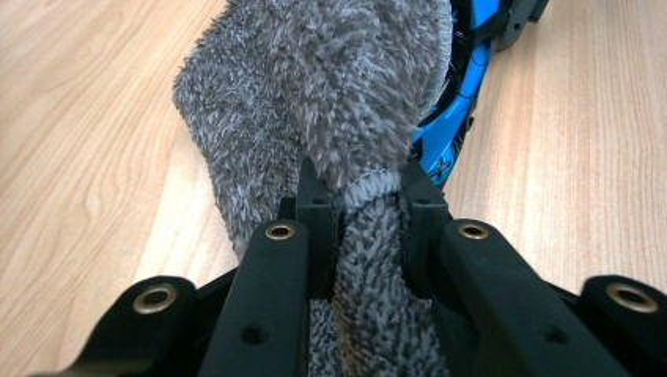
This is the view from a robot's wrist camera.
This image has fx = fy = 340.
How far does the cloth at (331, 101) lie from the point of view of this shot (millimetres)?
The cloth at (331, 101) is at a depth of 96 millimetres.

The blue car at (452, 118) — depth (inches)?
The distance from the camera to the blue car at (452, 118) is 5.4 inches.

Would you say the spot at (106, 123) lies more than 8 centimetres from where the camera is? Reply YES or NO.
YES

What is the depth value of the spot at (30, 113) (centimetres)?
Looking through the camera, the spot at (30, 113) is about 19.7 centimetres away.

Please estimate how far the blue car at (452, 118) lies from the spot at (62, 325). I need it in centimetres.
Measured point to point, the blue car at (452, 118) and the spot at (62, 325) are 18.1 centimetres apart.

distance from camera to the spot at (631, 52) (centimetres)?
The distance between the lens and the spot at (631, 52) is 19.4 centimetres.

